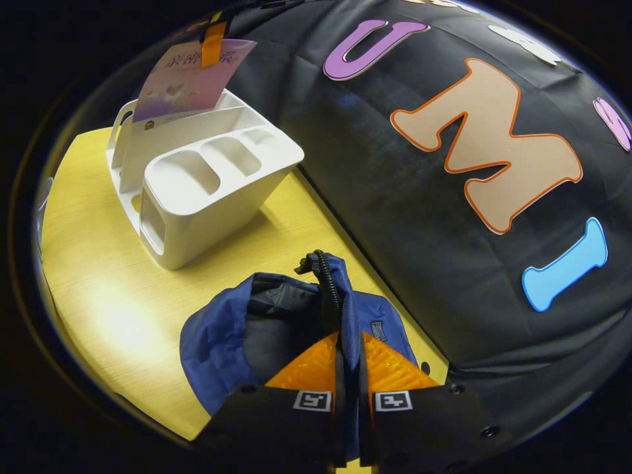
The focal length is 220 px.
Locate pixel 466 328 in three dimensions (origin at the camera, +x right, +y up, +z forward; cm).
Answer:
(43.8, -31.6, 45.6)

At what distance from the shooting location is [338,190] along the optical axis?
57.0cm

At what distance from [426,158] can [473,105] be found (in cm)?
18.1

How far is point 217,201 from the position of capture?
23.2cm

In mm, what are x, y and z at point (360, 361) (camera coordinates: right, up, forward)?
(20, -74, 91)

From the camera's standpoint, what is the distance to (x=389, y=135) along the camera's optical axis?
1.340 ft

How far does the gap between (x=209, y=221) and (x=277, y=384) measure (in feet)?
0.810

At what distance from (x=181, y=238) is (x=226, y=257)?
0.479ft

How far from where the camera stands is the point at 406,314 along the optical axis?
0.569m

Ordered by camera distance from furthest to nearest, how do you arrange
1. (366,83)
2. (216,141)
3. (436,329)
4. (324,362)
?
(436,329) → (366,83) → (216,141) → (324,362)

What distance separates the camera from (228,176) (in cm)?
25.9

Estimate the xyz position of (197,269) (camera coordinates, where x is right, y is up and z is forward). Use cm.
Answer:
(-20.6, -6.0, 31.9)

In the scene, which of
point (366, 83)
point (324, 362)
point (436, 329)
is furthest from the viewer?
point (436, 329)

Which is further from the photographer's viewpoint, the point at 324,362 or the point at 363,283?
the point at 363,283

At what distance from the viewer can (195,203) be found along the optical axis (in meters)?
0.207

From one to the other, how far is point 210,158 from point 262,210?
0.838 feet

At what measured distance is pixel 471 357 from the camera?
0.470 metres

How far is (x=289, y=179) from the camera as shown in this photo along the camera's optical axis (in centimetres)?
63.3

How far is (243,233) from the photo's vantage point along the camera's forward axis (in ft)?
1.412

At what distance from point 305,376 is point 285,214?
1.605ft

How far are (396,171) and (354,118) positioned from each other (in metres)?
0.186

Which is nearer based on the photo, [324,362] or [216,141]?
[324,362]

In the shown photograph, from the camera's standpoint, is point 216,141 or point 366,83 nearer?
point 216,141
